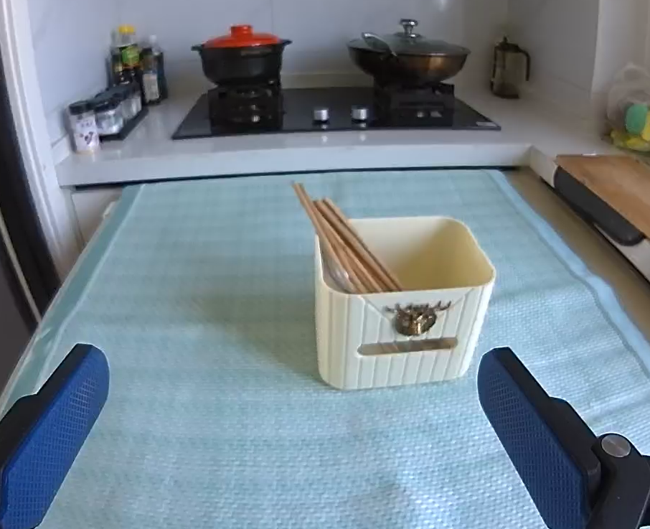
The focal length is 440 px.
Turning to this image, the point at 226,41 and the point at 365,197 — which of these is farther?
the point at 226,41

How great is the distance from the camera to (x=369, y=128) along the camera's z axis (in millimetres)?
939

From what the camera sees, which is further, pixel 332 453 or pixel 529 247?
pixel 529 247

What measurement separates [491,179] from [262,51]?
0.60m

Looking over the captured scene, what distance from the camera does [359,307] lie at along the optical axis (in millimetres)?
375

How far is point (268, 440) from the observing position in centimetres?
38.9

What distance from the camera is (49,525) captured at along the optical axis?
0.28 metres

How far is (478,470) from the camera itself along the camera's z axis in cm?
35.7

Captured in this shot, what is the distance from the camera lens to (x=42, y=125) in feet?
2.41

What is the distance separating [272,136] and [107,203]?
39.0 centimetres

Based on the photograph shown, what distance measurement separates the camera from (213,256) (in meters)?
0.64

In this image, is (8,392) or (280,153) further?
(280,153)

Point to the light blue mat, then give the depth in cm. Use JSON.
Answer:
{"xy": [222, 466], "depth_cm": 36.3}

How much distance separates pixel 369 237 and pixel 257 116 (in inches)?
25.92

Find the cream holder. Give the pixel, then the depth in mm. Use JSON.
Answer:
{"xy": [404, 304], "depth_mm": 376}

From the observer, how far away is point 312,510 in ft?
1.08

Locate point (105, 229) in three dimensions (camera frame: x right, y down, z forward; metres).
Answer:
(-0.378, -0.055, 0.698)

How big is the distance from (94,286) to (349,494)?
17.41 inches

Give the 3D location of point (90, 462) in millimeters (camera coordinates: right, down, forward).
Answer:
(-215, 193, 348)
